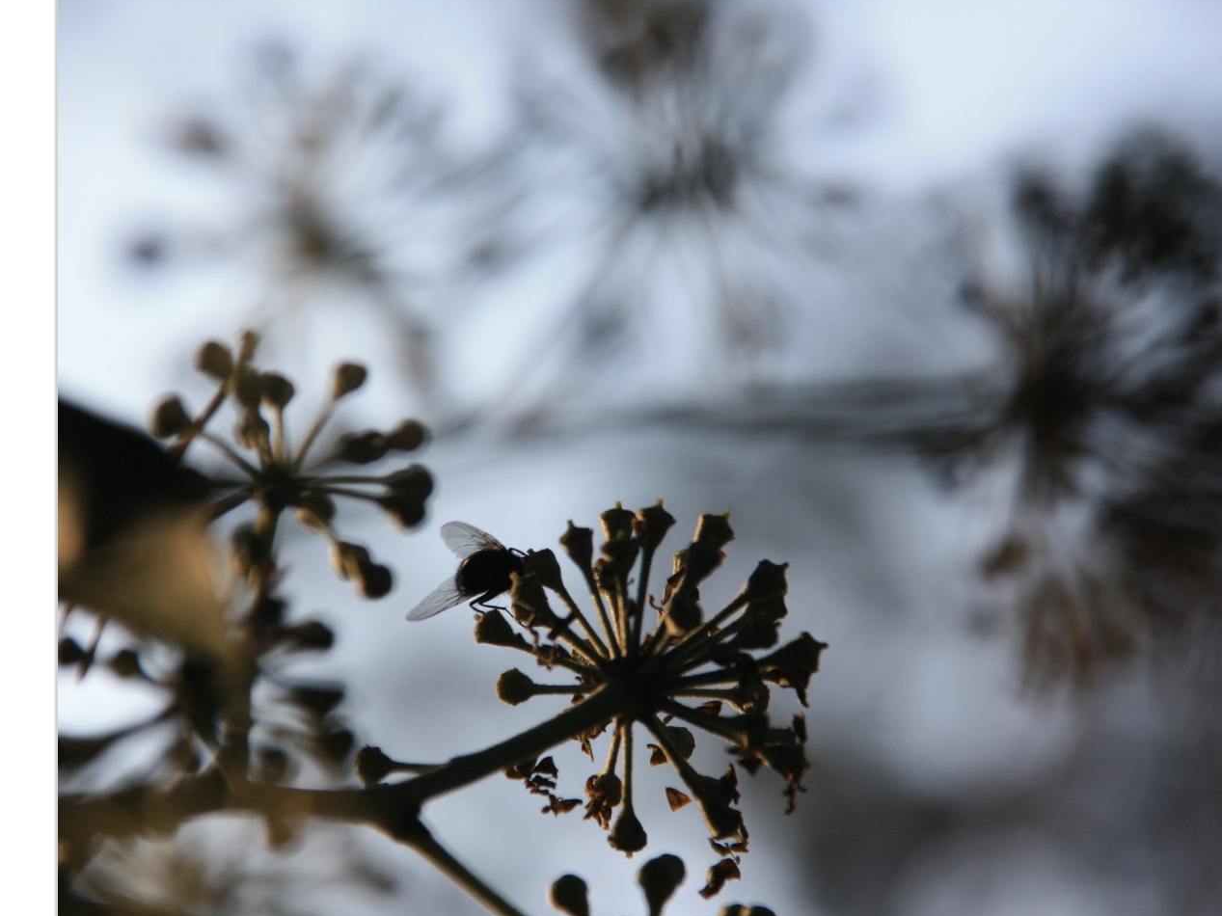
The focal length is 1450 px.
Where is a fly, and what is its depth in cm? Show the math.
Position in the image: (471, 571)
Endpoints: (410, 620), (499, 543)
Size in pixels = √((499 − 410)² + (620 − 543)²) = 118 px
True size ≈ 1.0 cm
Depth = focal length × true size / size in pixels = 1450 × 1.0 / 118 = 12.3 cm
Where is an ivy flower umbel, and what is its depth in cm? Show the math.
Position in the image: (659, 669)
Endpoints: (568, 527), (746, 843)
Size in pixels = √((746 − 568)² + (843 − 527)²) = 363 px
True size ≈ 2.7 cm
Depth = focal length × true size / size in pixels = 1450 × 2.7 / 363 = 10.8 cm
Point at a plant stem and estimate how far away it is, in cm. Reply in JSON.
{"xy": [475, 886], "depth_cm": 11.1}
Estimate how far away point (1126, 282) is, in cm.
18.1
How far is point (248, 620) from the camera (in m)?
0.12
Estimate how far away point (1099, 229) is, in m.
0.18
